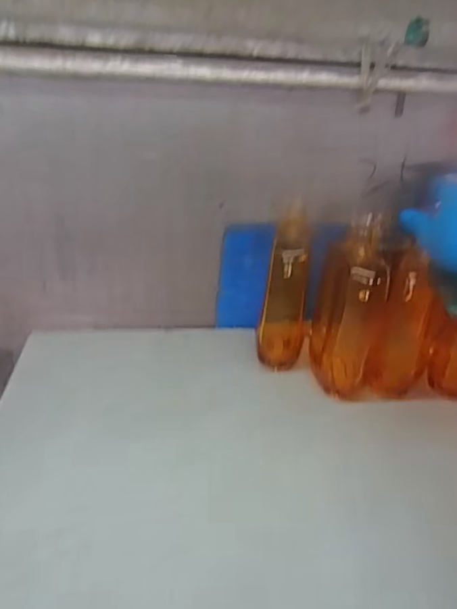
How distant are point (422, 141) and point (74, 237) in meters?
0.431

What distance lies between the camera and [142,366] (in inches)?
20.77

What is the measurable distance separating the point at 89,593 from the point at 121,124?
0.438 meters

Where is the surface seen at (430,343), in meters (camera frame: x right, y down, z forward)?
(0.216, 0.042, 0.516)

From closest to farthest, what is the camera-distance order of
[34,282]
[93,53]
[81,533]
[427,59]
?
1. [81,533]
2. [93,53]
3. [427,59]
4. [34,282]

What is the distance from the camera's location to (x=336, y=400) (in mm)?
533

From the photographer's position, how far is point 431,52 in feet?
1.715

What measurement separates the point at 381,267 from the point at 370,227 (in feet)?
0.138

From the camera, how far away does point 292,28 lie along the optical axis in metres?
0.499

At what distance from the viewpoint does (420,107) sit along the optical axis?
0.554 meters

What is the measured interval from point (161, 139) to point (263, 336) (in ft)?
0.822

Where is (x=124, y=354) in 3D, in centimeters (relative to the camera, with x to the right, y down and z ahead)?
(-11.7, 5.6, 54.3)

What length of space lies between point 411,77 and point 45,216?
1.428 ft

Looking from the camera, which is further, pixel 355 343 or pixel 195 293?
pixel 195 293

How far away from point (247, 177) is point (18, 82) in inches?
10.14

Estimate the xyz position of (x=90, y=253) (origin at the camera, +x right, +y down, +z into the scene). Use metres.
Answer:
(-0.168, -0.062, 0.584)

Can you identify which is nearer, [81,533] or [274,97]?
[81,533]

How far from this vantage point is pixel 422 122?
0.565 metres

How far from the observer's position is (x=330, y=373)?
52.7 cm

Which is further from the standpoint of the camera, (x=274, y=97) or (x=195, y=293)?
(x=195, y=293)

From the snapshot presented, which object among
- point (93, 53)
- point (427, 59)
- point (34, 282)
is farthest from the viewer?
point (34, 282)

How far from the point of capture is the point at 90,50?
1.525 feet

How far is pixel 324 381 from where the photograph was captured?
53.7cm
